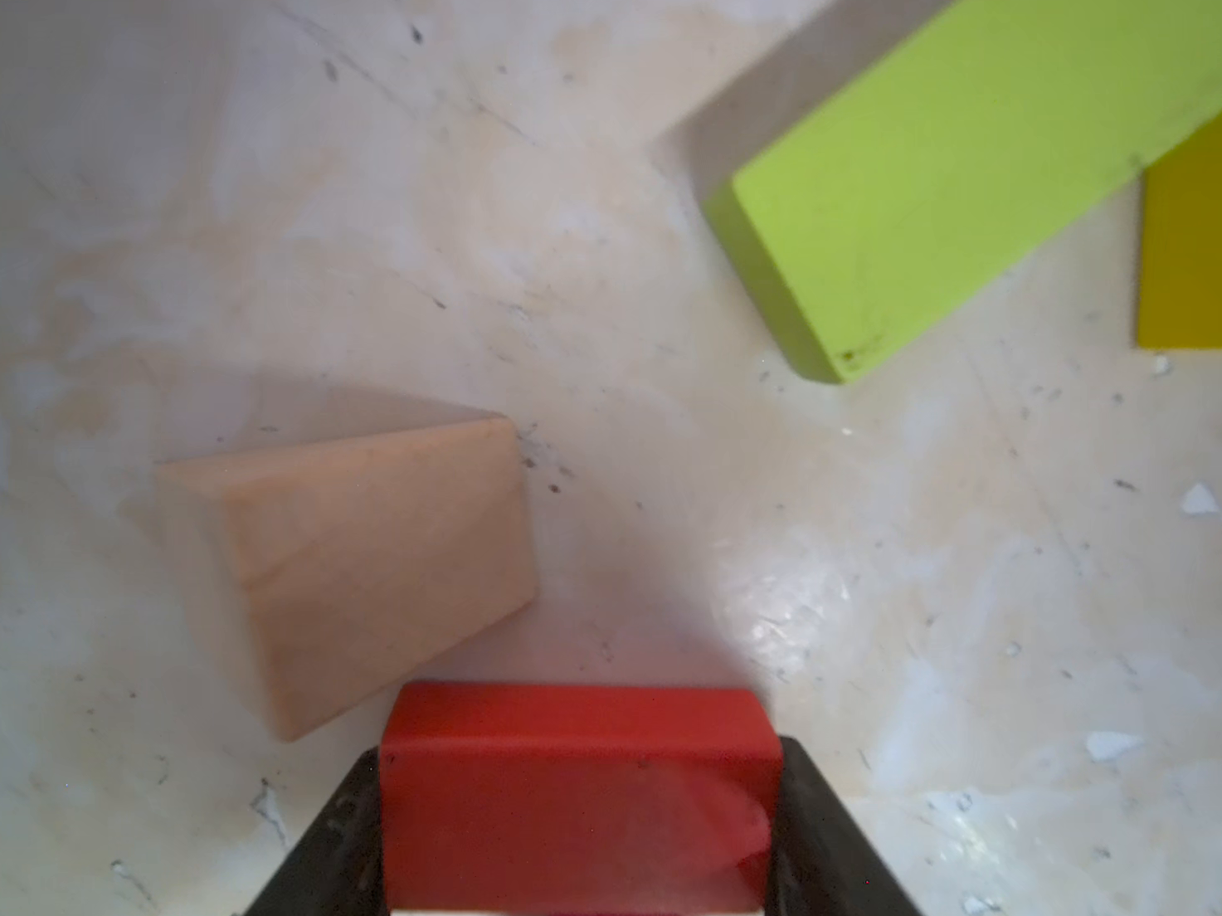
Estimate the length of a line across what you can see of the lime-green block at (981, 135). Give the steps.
Actual size ≈ 2.9 cm
Opposite edges: (910, 37), (1052, 233)
Size in pixels = sqrt((1052 - 910)^2 + (233 - 37)^2) = 242 px
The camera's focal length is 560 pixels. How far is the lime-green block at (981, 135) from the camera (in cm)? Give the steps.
Distance = focal length * actual size / size in pixels = 560 * 2.9 / 242 = 6.7 cm
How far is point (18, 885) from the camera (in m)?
0.10
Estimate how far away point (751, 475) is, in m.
0.09
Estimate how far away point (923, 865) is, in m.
0.11
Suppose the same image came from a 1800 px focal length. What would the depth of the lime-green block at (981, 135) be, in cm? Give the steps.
Distance = focal length * actual size / size in pixels = 1800 * 2.9 / 242 = 21.6 cm
